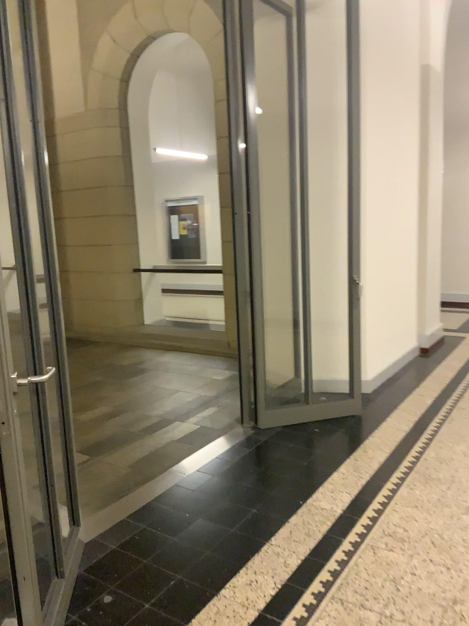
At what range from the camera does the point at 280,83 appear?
4234 millimetres

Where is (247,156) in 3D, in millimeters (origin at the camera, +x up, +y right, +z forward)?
(990, 88, 3443)

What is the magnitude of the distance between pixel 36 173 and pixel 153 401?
9.61 feet

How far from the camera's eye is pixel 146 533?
2.54 meters

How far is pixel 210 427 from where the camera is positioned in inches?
151

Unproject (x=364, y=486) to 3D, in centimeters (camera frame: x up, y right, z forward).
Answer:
(-101, 73, 290)

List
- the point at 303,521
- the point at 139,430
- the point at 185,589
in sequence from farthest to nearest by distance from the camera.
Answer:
the point at 139,430
the point at 303,521
the point at 185,589

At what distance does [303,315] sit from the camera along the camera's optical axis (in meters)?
4.46

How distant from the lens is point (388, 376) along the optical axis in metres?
4.68

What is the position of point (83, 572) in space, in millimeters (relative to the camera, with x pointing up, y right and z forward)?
(-1155, -653, 2258)

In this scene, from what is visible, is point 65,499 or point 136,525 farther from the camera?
point 136,525

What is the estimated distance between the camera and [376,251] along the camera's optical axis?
443 centimetres

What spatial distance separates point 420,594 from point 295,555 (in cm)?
53

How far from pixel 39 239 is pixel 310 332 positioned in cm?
301

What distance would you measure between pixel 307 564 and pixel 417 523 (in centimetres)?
65

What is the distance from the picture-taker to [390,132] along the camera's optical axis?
457 cm

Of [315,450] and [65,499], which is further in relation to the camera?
[315,450]

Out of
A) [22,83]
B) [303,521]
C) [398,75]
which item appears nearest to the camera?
[22,83]

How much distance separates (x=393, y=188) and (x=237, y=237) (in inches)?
74.0

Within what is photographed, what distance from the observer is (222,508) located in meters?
2.74

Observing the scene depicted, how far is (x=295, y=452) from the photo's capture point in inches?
133

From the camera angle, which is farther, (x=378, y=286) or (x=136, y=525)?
(x=378, y=286)

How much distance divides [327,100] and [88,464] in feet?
10.7
